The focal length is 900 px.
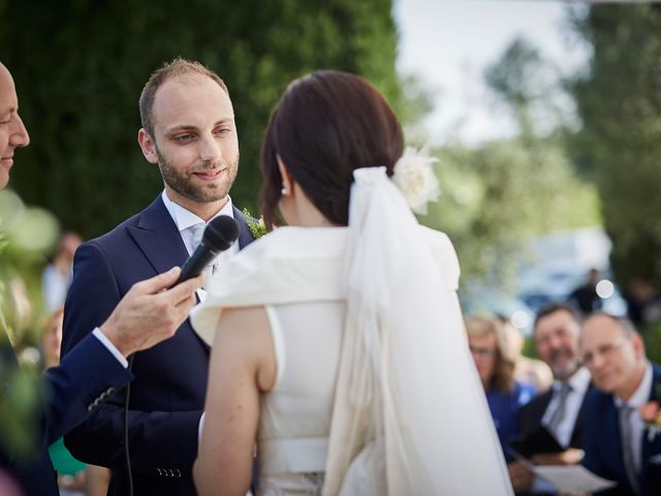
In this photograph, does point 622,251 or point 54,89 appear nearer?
point 54,89

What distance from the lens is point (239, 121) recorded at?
28.4ft

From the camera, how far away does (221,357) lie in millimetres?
2127

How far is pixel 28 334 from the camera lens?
51.1 inches

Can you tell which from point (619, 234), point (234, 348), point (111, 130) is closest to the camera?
point (234, 348)

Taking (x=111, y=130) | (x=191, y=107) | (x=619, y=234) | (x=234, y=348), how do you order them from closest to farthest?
(x=234, y=348) < (x=191, y=107) < (x=111, y=130) < (x=619, y=234)

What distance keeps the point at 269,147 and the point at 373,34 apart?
8689 millimetres

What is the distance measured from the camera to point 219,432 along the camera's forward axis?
7.03 ft

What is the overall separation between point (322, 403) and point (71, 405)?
2.10 ft

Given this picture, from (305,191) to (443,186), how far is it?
16504 mm

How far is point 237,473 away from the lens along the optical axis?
2154 millimetres

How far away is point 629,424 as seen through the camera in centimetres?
520

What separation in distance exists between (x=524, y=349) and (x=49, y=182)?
26.7 feet

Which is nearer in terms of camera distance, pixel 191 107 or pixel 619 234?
pixel 191 107

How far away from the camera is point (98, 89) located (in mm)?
10047

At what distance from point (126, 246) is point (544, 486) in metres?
4.15

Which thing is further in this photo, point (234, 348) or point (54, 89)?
point (54, 89)

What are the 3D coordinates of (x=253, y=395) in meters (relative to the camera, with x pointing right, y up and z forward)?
(-0.18, -0.35, 2.14)

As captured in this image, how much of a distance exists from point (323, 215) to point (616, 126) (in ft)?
53.3

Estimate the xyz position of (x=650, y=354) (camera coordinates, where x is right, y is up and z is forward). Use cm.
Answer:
(351, -118, 991)

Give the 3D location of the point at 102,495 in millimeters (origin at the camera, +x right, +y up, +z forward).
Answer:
(-1172, -1273, 4637)

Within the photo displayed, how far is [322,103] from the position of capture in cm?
223

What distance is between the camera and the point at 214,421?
2.14 m
